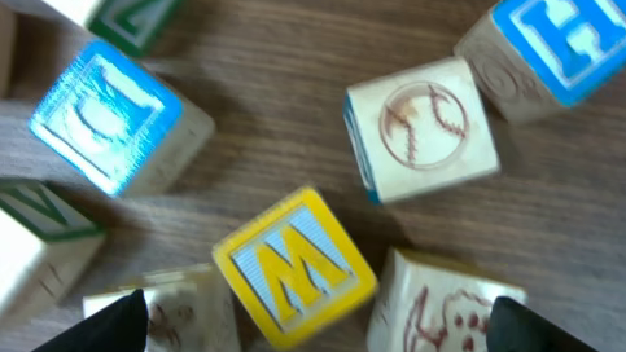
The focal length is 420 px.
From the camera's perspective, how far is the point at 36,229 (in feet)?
0.350

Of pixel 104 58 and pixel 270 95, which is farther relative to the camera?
pixel 270 95

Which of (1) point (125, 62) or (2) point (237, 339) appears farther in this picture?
(2) point (237, 339)

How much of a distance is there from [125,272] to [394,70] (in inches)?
4.20

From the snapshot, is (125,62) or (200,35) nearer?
(125,62)

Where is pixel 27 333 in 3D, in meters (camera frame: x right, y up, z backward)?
(-0.090, -0.050, -0.134)

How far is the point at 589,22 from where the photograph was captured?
0.101m

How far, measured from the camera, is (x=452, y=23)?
0.133m

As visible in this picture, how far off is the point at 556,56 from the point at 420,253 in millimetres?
64

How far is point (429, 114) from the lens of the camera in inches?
4.03

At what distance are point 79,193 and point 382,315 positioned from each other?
0.101 meters

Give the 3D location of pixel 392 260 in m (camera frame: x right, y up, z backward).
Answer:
(0.022, -0.024, -0.118)

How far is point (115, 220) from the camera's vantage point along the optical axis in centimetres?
13.4

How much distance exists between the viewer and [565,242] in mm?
130

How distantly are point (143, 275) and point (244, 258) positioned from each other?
0.050m

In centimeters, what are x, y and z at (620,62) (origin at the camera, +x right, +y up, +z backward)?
(7.5, 2.8, -10.0)

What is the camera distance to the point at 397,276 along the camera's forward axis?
0.108 metres

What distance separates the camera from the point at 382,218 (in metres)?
0.131

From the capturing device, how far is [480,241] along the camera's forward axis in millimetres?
131

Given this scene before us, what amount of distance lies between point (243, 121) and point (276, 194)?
26 mm

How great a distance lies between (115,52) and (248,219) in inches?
2.37
